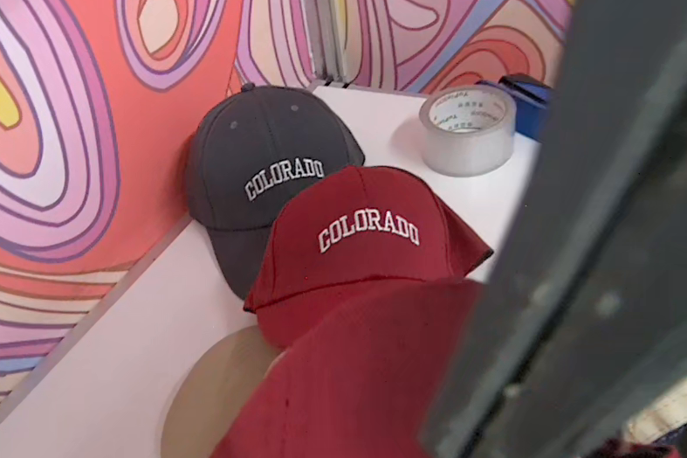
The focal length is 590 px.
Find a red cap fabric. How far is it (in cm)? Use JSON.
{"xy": [364, 235], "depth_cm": 44.5}
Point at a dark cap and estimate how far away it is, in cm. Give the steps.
Location: (271, 141)
Opposite edges: (206, 227), (318, 99)
Span in pixels = sqrt((318 - 206)**2 + (227 - 99)**2) = 170 px
Real span ~ 16.7 cm
Depth = focal length * real span / span in pixels = 590 * 16.7 / 170 = 58.0 cm
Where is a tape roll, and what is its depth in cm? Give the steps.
Location: (463, 115)
Opposite edges: (422, 133), (514, 128)
Span in pixels = sqrt((514 - 422)**2 + (133 - 128)**2) = 92 px
Real span ~ 9.1 cm
Depth = focal length * real span / span in pixels = 590 * 9.1 / 92 = 58.4 cm
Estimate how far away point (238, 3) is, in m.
0.712
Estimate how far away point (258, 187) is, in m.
0.565
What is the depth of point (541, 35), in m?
0.693
